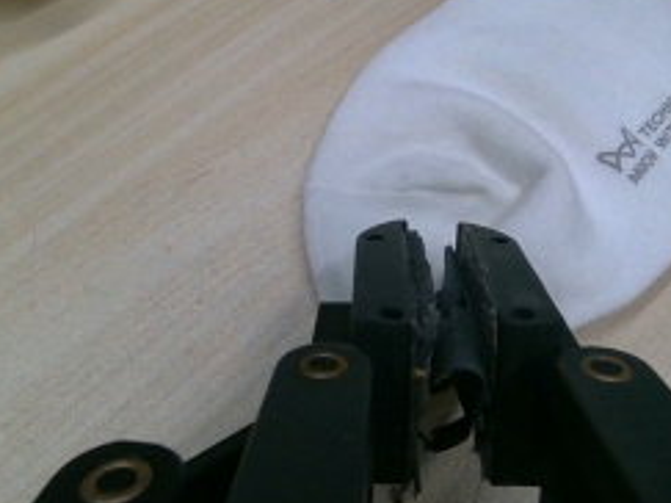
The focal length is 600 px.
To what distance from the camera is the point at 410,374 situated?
7.2cm

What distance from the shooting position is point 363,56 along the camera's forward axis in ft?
0.477

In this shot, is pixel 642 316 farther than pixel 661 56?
No

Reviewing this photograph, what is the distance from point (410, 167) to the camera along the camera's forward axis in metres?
0.115

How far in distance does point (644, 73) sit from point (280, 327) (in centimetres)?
10.6

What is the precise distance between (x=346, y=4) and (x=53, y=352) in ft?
0.349

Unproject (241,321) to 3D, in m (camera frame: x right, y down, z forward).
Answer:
(-0.017, 0.013, 0.114)

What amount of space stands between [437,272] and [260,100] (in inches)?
2.45

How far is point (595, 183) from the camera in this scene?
11.8cm

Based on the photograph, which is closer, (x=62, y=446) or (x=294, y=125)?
(x=62, y=446)

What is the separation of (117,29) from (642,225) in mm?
128

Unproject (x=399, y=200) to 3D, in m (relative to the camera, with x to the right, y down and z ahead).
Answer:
(0.012, -0.010, 0.112)

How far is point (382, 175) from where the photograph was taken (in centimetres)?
11.5

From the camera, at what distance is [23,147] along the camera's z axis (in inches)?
5.15

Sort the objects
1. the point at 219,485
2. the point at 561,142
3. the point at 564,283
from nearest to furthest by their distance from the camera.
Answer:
the point at 219,485
the point at 564,283
the point at 561,142

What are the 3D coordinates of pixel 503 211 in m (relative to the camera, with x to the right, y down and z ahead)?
(0.032, -0.008, 0.111)

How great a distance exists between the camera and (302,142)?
133mm

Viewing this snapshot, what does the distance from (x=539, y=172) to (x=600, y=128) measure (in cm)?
3.0

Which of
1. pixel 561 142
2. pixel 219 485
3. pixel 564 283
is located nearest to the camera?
pixel 219 485

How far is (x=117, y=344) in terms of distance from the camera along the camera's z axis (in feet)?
0.365

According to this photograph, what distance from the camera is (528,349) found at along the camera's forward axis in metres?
0.070

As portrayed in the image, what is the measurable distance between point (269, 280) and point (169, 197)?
2.8 centimetres

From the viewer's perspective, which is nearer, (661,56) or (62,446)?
(62,446)
